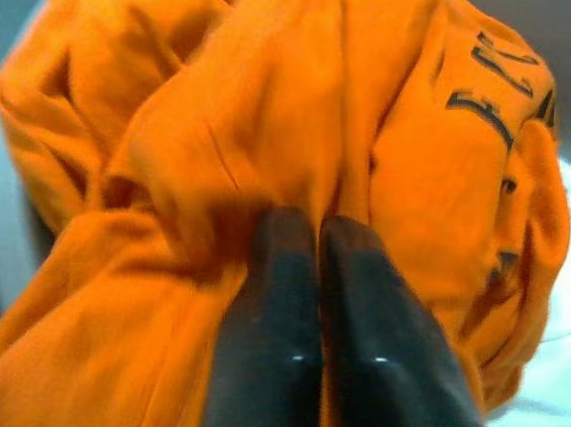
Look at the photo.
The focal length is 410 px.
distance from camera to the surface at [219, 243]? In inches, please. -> 3.9
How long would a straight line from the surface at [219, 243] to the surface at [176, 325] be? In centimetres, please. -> 2.1
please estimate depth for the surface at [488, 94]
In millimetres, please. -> 131
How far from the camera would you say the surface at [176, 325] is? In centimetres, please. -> 9.1
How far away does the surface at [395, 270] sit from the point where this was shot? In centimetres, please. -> 7.4
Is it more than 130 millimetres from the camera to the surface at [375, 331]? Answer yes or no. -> no
